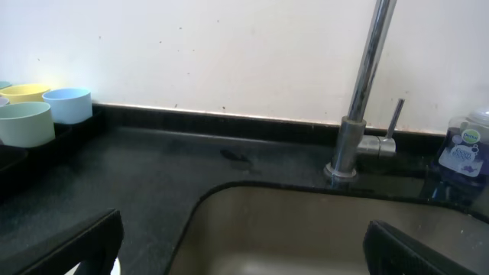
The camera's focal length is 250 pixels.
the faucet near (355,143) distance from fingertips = 33.7 cm.
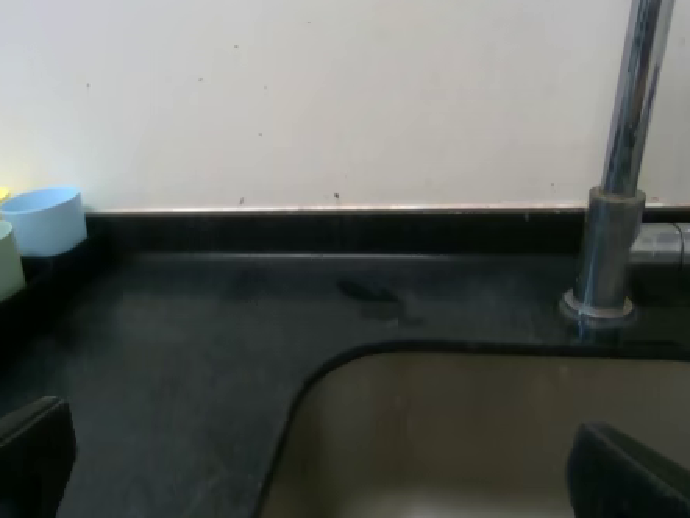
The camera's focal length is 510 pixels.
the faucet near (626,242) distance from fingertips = 34.6 cm.
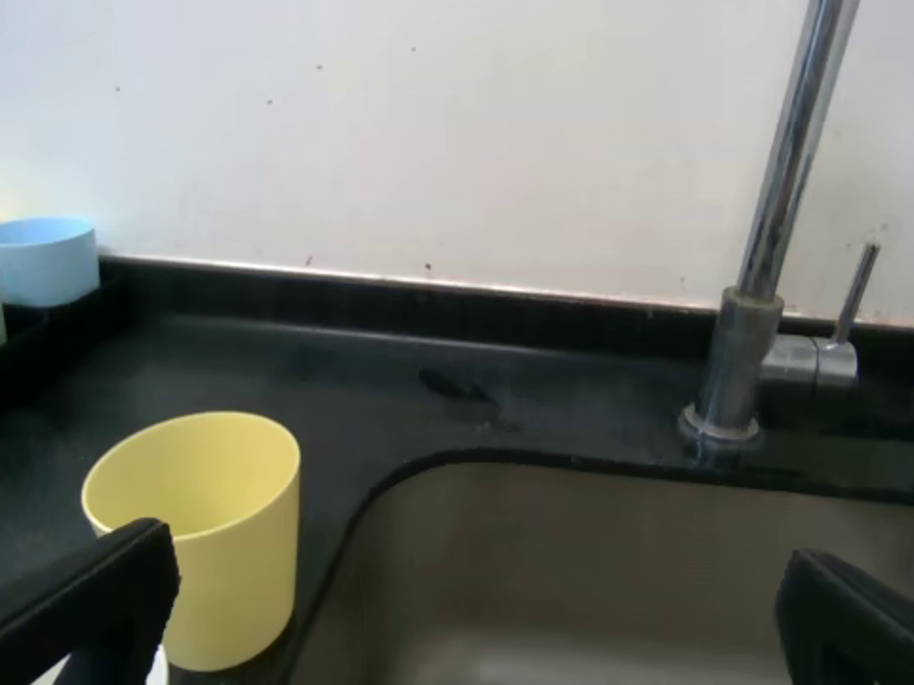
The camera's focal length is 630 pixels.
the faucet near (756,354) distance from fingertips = 33.5 cm.
